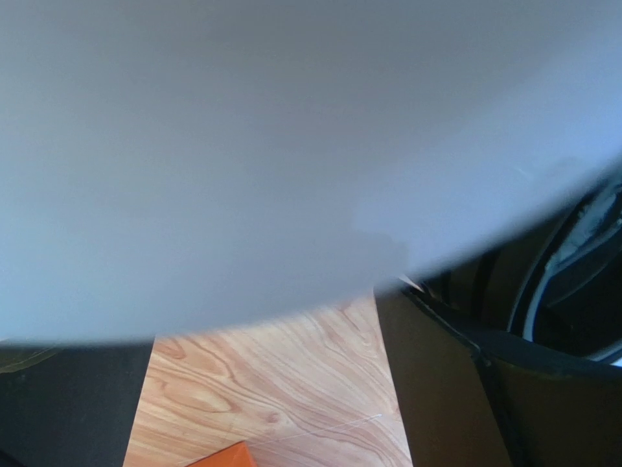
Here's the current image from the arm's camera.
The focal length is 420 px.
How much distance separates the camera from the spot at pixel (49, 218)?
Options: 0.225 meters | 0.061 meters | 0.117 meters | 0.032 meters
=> 0.117 meters
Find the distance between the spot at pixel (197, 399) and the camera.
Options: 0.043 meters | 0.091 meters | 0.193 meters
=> 0.193 meters
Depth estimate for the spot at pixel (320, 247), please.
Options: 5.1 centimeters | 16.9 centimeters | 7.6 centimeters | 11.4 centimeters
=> 16.9 centimeters
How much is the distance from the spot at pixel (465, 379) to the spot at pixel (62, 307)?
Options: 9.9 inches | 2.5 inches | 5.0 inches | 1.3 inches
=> 5.0 inches
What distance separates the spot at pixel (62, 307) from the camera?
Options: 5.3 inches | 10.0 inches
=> 5.3 inches
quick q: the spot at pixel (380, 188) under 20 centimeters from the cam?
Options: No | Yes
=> Yes
